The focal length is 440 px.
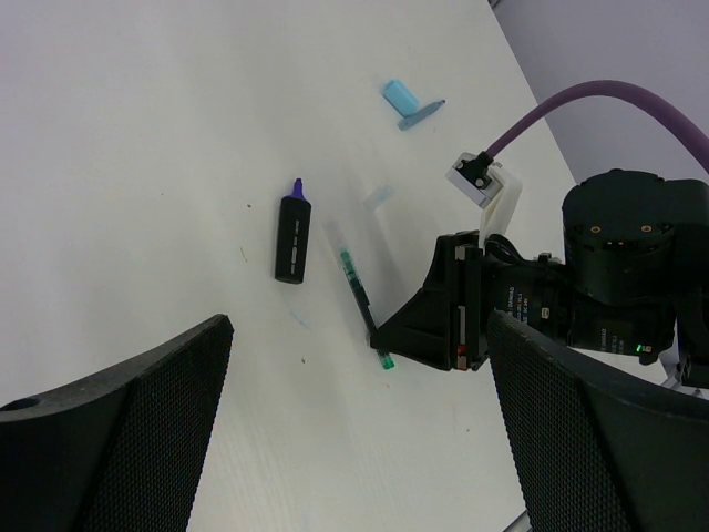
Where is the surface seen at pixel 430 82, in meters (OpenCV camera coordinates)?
(0.093, -0.246, 0.573)

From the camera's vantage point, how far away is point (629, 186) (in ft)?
0.746

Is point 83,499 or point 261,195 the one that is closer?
point 83,499

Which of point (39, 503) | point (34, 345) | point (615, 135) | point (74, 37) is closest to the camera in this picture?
point (39, 503)

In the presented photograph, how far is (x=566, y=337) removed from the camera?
284mm

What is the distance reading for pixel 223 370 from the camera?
14.2 cm

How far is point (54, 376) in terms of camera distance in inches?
10.18

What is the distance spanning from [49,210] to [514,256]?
12.62 inches

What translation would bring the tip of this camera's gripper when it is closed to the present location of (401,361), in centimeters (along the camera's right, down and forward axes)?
(3.9, 6.7, 24.8)

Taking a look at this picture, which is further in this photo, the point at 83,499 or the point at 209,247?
the point at 209,247

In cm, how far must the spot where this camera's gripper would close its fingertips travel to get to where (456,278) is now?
17.4

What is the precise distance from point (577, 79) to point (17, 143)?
0.780 m

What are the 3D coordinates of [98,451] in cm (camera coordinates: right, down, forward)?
(-4.6, 3.2, 7.6)

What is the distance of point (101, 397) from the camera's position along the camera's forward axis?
8.0 cm

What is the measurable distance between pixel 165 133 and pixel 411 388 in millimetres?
302

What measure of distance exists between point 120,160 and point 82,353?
0.144 meters

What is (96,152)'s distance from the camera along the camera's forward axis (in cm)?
31.6

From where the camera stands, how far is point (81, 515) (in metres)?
0.074

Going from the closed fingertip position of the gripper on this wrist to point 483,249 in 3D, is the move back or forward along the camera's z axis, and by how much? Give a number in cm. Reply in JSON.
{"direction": "forward", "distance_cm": 15.3}

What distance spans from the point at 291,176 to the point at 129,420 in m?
0.336

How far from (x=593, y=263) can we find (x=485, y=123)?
43.7 cm

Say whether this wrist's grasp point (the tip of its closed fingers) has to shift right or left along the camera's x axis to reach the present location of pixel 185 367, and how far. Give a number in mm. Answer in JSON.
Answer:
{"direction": "left", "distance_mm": 43}

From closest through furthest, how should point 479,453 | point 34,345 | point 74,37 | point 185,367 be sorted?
point 185,367
point 34,345
point 74,37
point 479,453

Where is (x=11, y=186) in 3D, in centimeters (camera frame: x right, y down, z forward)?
(-22.7, -5.3, 28.0)

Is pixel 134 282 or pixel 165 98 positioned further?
pixel 165 98

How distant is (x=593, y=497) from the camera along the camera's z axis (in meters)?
0.081

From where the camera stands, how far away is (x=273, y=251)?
0.365 meters
